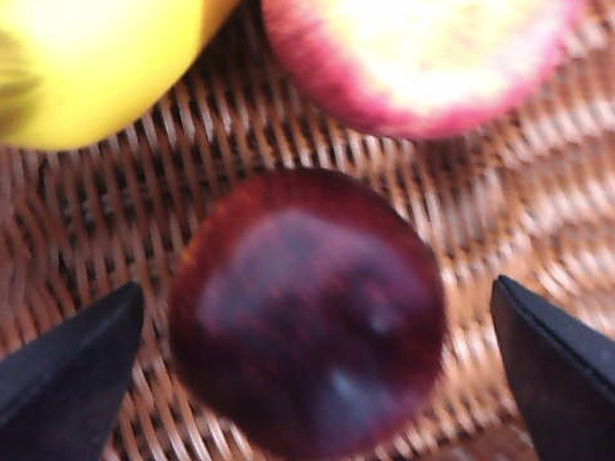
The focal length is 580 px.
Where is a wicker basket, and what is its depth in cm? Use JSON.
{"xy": [582, 197], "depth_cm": 15.9}
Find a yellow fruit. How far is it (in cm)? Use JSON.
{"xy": [108, 13], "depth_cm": 10.6}
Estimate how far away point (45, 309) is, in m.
0.147
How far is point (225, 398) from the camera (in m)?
0.111
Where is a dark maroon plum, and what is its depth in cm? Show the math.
Location: (308, 318)
Endpoints: (201, 227), (422, 404)
Span in the image = √((422 − 201)² + (404 − 227)²) = 283 px
Real span ≈ 5.6 cm
Distance = focal length × real span ÷ span in the image = 580 × 5.6 ÷ 283 = 11.5 cm
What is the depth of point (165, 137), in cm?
16.6
